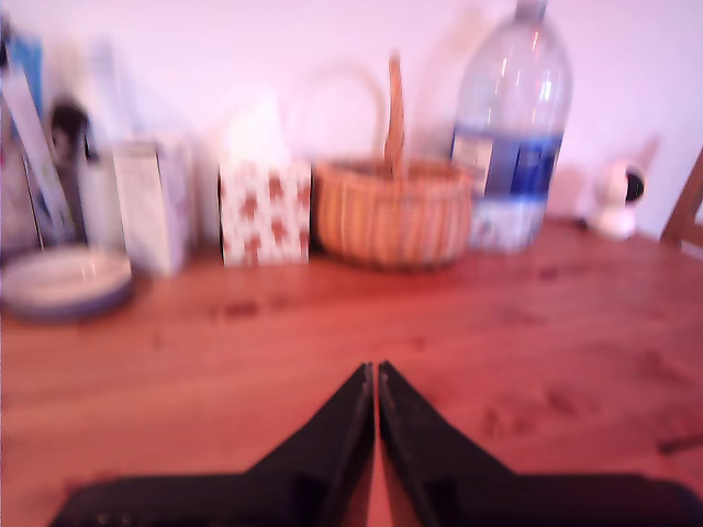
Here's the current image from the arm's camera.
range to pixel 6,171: 53 centimetres
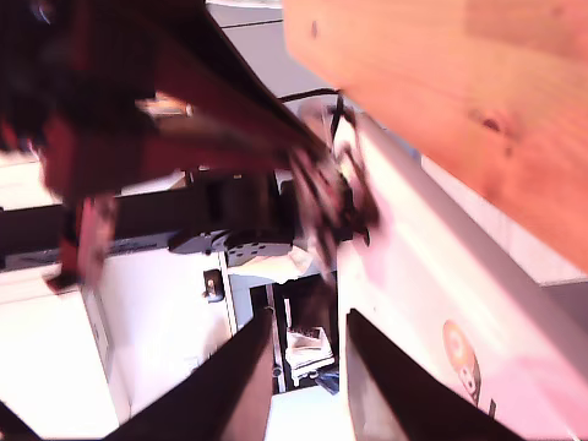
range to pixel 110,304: 279 centimetres
